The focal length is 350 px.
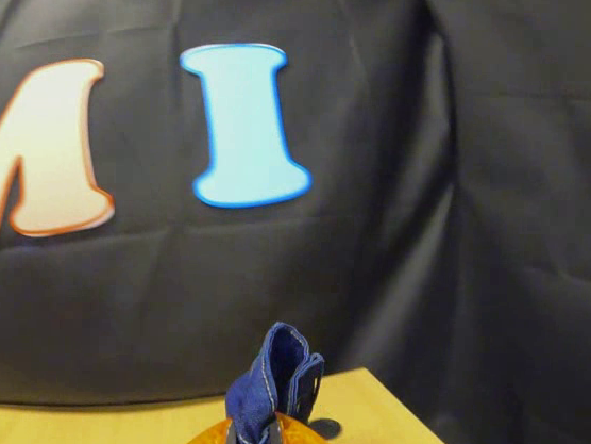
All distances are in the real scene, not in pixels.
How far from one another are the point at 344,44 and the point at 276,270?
431 millimetres

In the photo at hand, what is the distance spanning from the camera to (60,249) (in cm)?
36.5

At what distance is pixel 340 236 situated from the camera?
1.670ft

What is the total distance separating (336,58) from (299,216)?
29.9 centimetres

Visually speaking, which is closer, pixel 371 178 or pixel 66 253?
pixel 66 253

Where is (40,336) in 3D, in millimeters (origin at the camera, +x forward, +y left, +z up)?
(356, 359, -174)

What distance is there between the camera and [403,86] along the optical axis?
536 mm

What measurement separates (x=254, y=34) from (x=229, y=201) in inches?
11.61

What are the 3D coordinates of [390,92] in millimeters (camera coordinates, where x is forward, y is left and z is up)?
(528, -165, 253)

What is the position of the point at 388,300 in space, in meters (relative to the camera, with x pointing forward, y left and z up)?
(0.562, -0.165, -0.150)

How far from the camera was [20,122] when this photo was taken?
33.1cm

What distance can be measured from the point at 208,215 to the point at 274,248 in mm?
104

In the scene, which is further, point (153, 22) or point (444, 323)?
point (444, 323)

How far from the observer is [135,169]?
39.8 centimetres

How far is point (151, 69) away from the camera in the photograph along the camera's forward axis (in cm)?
39.4

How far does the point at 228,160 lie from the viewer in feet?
1.45

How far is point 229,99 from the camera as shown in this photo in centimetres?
43.6

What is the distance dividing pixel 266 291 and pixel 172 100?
32.6cm

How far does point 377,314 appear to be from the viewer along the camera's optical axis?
0.56 m

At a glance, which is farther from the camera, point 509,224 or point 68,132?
point 509,224
